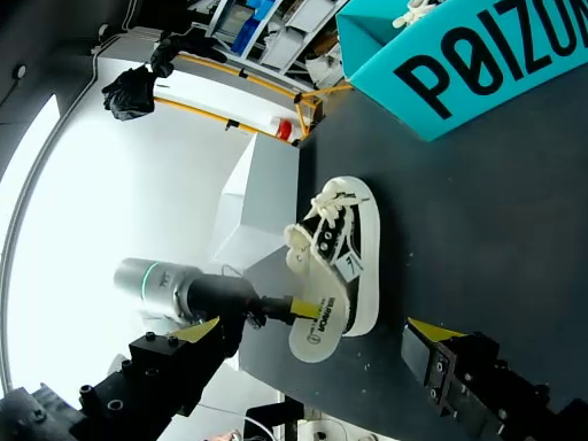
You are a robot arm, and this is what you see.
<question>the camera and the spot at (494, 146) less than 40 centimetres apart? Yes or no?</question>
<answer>yes</answer>
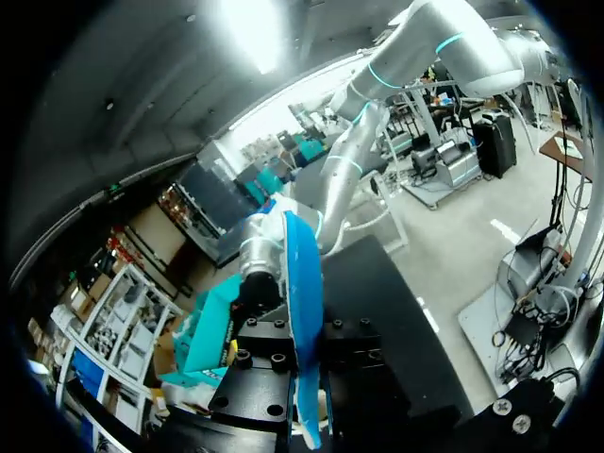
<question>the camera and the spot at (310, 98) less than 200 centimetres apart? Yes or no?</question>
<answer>yes</answer>
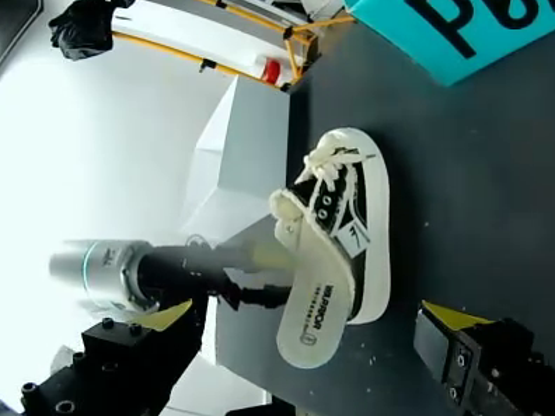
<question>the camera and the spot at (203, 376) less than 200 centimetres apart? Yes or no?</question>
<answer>yes</answer>
